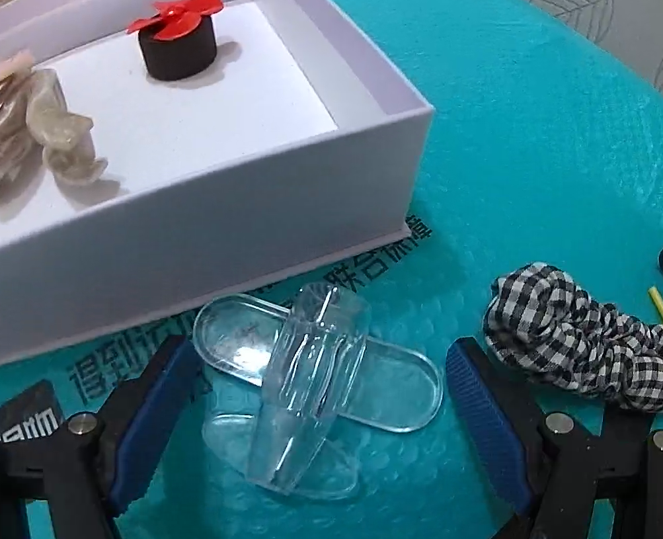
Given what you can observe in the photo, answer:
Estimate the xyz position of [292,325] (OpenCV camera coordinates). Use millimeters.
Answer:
(-11, 16, 118)

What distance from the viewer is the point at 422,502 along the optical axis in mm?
101

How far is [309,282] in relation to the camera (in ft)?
0.433

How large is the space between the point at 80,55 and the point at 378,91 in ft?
0.708

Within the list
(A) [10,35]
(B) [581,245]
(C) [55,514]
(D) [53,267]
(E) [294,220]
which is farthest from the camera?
(A) [10,35]

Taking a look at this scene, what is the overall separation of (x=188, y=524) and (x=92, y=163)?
0.443 feet

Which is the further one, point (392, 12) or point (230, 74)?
point (392, 12)

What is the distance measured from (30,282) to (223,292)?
0.203 ft

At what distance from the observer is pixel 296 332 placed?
0.116 meters

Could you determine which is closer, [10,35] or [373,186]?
[373,186]

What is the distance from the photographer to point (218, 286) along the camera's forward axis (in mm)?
125

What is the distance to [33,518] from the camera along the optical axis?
0.287ft

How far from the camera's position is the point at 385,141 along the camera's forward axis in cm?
9.9

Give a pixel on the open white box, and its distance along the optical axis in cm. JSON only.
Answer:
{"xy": [372, 180], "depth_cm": 11.1}

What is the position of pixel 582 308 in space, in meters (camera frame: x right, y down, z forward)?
(0.073, 0.013, 0.102)

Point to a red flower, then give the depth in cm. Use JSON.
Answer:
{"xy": [180, 38], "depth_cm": 16.2}

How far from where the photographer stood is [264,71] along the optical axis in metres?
0.188

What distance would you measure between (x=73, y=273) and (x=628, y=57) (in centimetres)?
45.7

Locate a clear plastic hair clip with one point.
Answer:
[311, 385]

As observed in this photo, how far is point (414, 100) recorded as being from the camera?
10.0 centimetres
